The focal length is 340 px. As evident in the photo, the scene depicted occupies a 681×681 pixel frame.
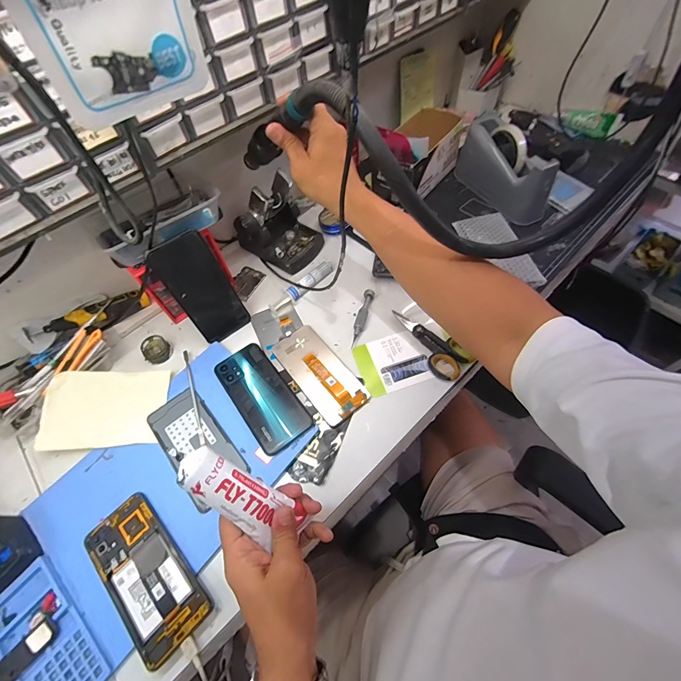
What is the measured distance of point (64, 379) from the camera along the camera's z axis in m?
0.467

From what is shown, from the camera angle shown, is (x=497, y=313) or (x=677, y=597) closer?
(x=677, y=597)

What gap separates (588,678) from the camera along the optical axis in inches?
7.37

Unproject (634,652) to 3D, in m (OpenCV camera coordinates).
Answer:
(0.159, 0.169, 0.182)

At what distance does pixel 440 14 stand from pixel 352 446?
691mm

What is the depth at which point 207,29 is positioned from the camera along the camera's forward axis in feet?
1.125

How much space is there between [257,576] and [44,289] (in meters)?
0.487

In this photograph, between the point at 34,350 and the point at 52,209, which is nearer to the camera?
the point at 52,209

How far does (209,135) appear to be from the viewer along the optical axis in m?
0.404

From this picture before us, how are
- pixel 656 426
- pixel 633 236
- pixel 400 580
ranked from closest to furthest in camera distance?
1. pixel 656 426
2. pixel 400 580
3. pixel 633 236

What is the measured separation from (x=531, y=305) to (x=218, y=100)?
16.41 inches

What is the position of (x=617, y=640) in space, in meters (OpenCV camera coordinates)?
(0.158, 0.171, 0.191)

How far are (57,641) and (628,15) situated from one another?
123.4cm

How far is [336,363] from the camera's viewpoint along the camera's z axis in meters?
0.493

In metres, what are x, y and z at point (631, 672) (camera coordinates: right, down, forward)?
(0.153, 0.175, 0.177)

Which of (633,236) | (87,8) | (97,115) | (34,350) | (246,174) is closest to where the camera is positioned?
(87,8)

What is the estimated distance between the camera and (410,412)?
0.467 m

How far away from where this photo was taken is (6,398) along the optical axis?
0.463 m

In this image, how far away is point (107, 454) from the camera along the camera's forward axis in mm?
441

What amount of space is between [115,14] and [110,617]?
503 millimetres

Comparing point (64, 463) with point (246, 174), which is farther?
point (246, 174)

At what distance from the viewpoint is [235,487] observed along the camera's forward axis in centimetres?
30.1

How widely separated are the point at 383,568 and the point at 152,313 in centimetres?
56.5
